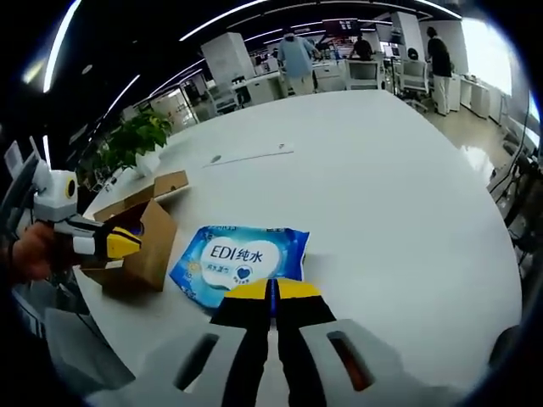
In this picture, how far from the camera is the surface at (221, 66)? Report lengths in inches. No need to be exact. about 155 inches
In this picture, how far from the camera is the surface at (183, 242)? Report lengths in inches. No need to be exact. about 12 inches
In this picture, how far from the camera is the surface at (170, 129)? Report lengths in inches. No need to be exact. about 28 inches
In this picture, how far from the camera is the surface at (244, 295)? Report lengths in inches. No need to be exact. about 3 inches
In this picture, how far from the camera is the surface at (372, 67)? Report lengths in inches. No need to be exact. about 53 inches
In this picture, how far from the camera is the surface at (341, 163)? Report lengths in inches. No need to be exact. about 13 inches
